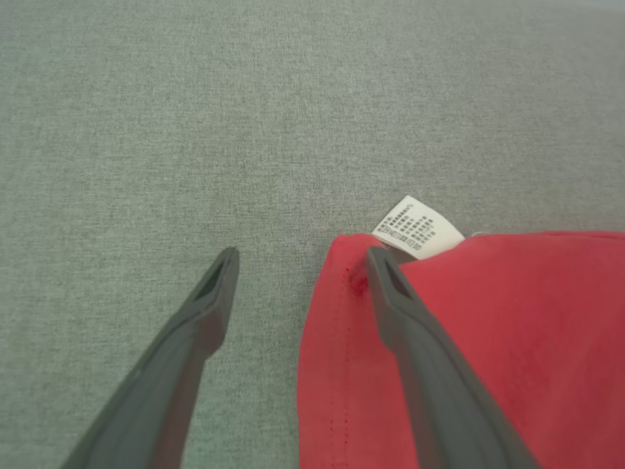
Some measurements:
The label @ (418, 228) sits 6 inches from the camera.
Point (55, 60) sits 6 inches from the camera.
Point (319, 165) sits 6 inches from the camera.
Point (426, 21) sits 8 inches from the camera.
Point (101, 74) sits 6 inches from the camera.
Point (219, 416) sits 4 inches from the camera.
